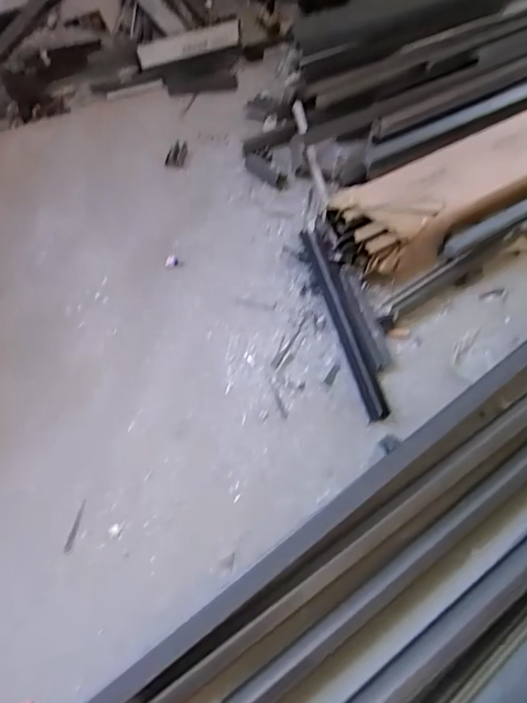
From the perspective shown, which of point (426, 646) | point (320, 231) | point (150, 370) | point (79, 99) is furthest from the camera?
point (79, 99)

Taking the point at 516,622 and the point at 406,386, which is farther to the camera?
the point at 406,386

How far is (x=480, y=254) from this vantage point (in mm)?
753

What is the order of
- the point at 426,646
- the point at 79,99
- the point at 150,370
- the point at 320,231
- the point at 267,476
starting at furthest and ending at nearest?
the point at 79,99 > the point at 320,231 > the point at 150,370 > the point at 267,476 > the point at 426,646

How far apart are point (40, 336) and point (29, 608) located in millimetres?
389

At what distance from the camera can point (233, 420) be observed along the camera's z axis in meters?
0.65

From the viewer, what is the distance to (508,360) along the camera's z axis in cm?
64.3

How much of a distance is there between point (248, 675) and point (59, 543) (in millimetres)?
281

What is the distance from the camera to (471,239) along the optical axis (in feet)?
2.40

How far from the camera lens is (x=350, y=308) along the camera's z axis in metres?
0.73

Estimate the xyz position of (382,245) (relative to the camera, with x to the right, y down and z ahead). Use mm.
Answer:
(189, -168, 725)

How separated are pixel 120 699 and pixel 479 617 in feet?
1.30

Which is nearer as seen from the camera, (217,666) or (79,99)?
(217,666)

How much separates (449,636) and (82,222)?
0.85 metres

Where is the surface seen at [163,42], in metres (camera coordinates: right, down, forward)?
(-0.223, -0.688, 1.021)

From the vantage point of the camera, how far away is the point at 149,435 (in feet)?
2.13

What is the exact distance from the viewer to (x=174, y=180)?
35.42 inches

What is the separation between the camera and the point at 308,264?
77.1 centimetres

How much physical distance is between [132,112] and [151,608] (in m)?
0.95

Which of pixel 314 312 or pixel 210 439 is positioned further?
pixel 314 312

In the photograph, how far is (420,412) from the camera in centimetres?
64.4

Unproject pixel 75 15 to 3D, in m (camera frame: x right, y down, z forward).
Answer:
(-0.435, -0.778, 1.060)

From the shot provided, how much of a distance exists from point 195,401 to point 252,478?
139mm
